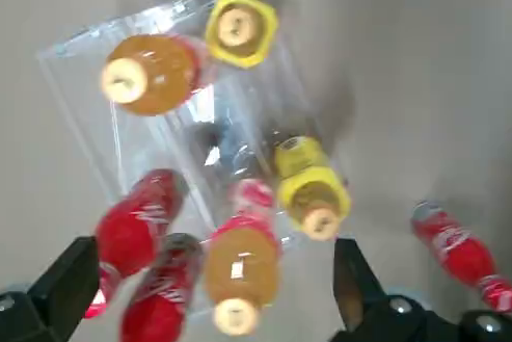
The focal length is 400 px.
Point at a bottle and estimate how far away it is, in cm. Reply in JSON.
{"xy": [459, 251], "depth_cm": 44.5}
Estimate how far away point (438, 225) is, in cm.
49.9
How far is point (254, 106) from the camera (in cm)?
55.5
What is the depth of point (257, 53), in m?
0.368
